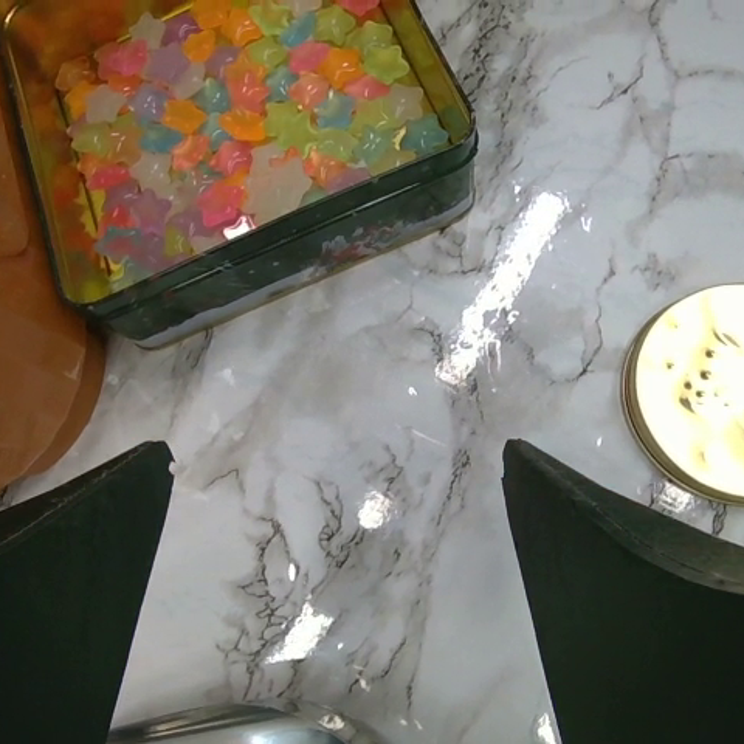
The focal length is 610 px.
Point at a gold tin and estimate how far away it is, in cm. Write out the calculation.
Location: (735, 375)
Endpoints: (734, 285), (734, 504)
Apparent size = 504 − 285 = 219 px
Real size ≈ 8.3 cm
Distance = focal length × real size / apparent size = 610 × 8.3 / 219 = 23.1 cm
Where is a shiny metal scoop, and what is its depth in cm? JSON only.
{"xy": [278, 719], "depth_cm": 22.7}
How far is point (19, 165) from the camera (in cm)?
24.2
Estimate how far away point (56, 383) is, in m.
0.236
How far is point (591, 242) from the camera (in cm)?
25.6
